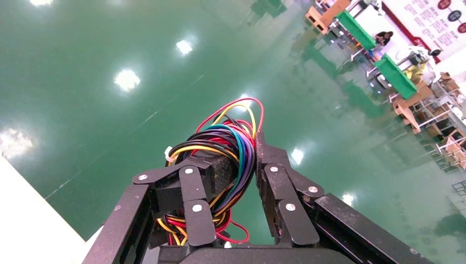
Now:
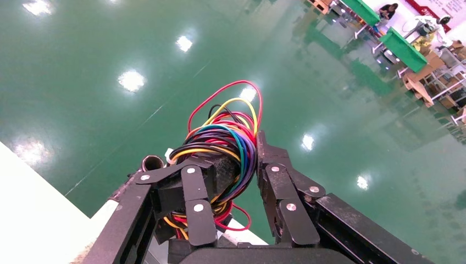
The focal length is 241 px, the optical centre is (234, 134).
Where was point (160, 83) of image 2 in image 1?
[157, 88]
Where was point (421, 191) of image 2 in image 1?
[403, 215]
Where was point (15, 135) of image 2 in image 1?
[3, 129]
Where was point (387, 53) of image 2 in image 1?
[380, 78]
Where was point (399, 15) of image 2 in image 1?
[394, 43]
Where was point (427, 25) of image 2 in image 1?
[419, 55]
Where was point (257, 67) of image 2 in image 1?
[254, 80]
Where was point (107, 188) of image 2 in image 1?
[93, 193]
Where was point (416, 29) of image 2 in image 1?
[409, 58]
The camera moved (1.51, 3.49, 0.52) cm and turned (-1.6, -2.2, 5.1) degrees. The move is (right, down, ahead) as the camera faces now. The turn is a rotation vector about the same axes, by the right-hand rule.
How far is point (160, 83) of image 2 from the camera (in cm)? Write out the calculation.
Same point in image 1: (157, 88)
Lens distortion: small
Corrected for the turn = (157, 88) rotated by (1.6, 2.2, -5.1) degrees = (163, 88)
Parallax in y = 88 - 83 = 5 px, too small to triangulate
Depth ≈ 162.9 cm
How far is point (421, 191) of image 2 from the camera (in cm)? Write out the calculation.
Same point in image 1: (403, 215)
Lens distortion: small
Corrected for the turn = (403, 215) rotated by (1.6, 2.2, -5.1) degrees = (422, 194)
Parallax in y = 194 - 191 = 3 px, too small to triangulate
Depth ≈ 272.6 cm
